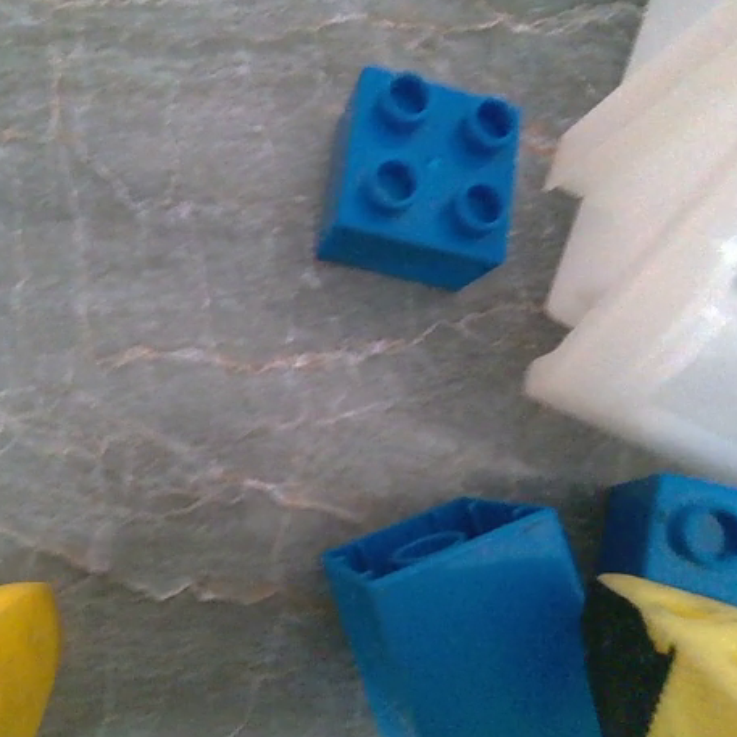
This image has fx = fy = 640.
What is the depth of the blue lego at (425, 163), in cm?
11.5
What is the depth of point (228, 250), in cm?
12.3
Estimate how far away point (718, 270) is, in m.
0.08
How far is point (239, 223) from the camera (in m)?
0.12
